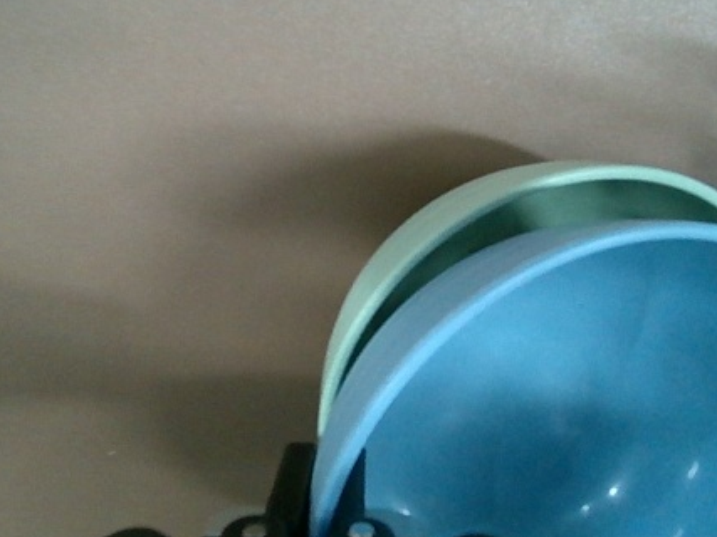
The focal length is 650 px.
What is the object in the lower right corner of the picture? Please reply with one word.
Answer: Bowl
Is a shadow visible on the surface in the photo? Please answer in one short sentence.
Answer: Yes, a shadow is visible on the surface.
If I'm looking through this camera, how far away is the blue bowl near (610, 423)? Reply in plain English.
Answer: 7.3 inches, roughly.
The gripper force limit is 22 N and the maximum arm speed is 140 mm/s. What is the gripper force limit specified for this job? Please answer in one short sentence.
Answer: The gripper force limit is 22 N.
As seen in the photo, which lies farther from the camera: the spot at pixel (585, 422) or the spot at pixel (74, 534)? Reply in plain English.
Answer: The spot at pixel (74, 534).
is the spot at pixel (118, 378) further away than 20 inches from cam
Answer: No.
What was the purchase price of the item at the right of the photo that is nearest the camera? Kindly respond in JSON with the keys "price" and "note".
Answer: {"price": null, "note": "The purchase price cannot be determined from the photo."}
